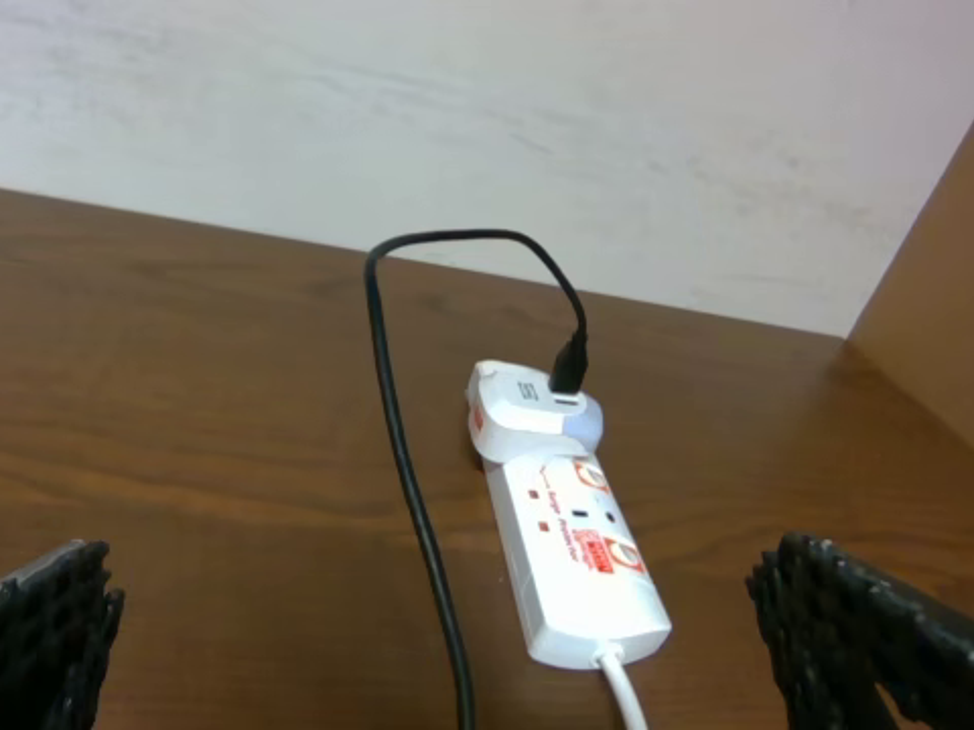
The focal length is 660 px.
1. you're the gripper. is the white power strip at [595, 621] less than 12 centimetres from your fingertips?
no
